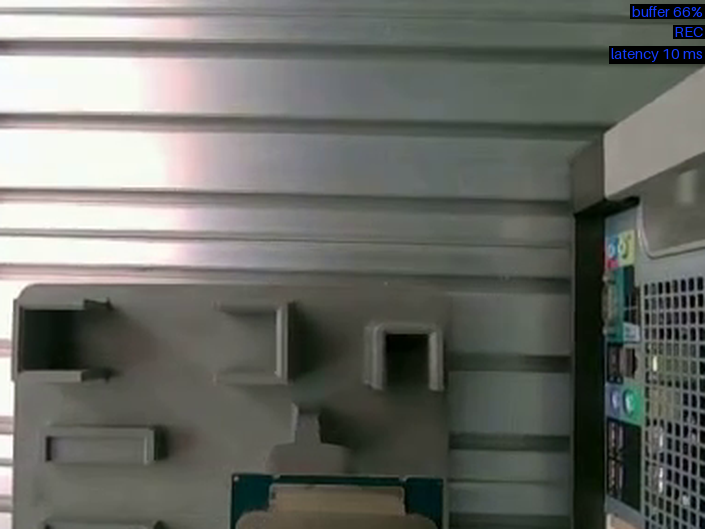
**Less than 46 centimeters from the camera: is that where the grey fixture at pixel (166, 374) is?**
Yep.

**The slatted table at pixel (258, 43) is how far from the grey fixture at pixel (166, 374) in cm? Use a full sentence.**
The grey fixture at pixel (166, 374) and the slatted table at pixel (258, 43) sit about 17.8 centimeters from each other.

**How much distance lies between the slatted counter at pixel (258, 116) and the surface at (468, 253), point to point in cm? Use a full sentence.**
The slatted counter at pixel (258, 116) and the surface at (468, 253) are 12.9 centimeters apart.

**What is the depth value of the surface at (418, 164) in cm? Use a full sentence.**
The distance from the camera to the surface at (418, 164) is 38.5 centimeters.

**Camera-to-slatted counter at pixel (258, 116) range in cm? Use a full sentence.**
The distance from the camera to the slatted counter at pixel (258, 116) is 38.3 centimeters.

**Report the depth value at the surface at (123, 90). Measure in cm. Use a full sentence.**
The image puts the surface at (123, 90) at a depth of 38.1 centimeters.

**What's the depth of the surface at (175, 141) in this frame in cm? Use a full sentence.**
Along the camera's viewing axis, the surface at (175, 141) is 38.0 centimeters out.

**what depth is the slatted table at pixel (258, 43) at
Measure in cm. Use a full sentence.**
Relative to the camera, the slatted table at pixel (258, 43) sits at a depth of 38.7 centimeters.

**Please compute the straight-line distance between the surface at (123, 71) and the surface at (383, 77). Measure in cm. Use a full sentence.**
The 3D distance between the surface at (123, 71) and the surface at (383, 77) comes to 13.6 centimeters.

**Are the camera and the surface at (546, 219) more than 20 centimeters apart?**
Yep.

